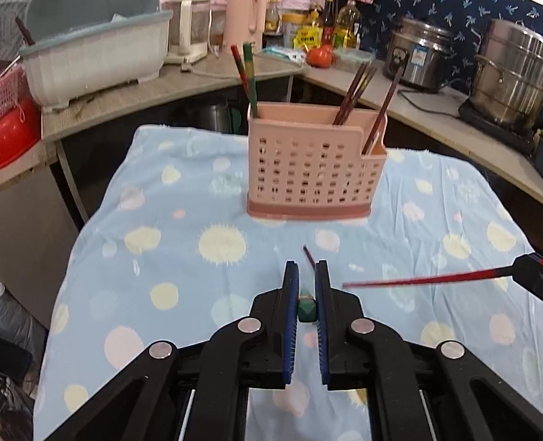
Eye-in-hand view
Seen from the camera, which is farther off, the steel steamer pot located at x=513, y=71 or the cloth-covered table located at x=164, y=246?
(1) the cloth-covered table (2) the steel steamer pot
2
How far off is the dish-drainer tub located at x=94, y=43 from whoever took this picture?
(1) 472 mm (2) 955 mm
1
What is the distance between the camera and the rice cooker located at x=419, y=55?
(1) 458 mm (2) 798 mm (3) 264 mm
2
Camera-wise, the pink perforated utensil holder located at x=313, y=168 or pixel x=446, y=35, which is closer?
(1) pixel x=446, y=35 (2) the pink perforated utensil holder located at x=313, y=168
2
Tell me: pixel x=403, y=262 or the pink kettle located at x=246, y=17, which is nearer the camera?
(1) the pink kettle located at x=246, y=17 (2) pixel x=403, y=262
2
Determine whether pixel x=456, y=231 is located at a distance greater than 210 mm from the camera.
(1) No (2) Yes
2
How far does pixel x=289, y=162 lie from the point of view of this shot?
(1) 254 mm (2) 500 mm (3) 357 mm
3
